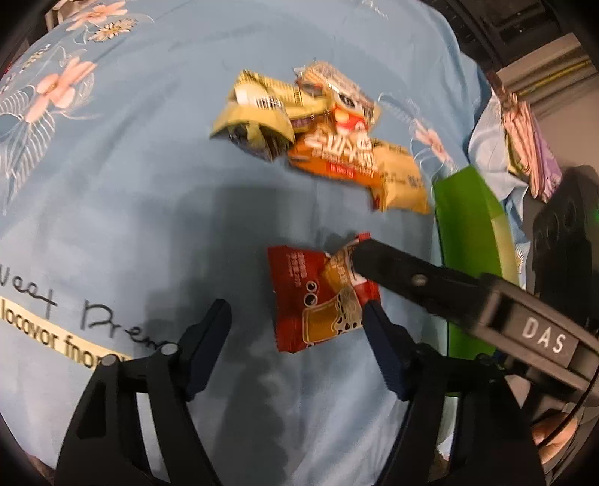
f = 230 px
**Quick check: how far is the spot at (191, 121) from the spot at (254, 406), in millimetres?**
190

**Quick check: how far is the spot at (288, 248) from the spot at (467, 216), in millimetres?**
216

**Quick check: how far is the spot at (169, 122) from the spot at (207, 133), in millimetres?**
31

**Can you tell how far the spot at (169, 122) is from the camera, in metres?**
0.125

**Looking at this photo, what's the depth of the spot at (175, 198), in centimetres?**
11.9

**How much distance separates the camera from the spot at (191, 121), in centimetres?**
13.4

